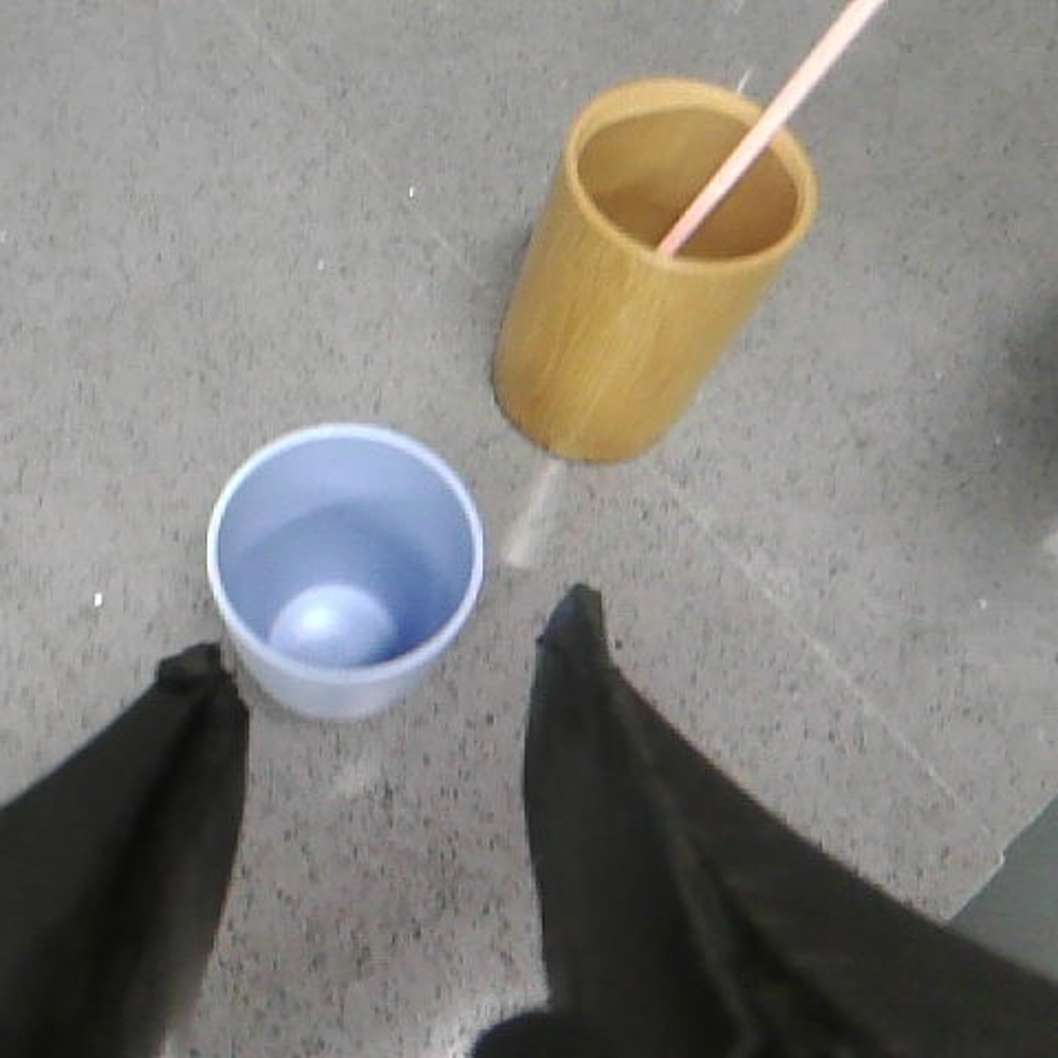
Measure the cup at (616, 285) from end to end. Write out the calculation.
Real size ≈ 14.7 cm
Edges: (518, 429), (744, 98)
Size in pixels = sqrt((744 - 518)^2 + (429 - 98)^2) = 401 px
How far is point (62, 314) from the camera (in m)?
0.451
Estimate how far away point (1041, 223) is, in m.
0.522
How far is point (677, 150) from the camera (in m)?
0.377
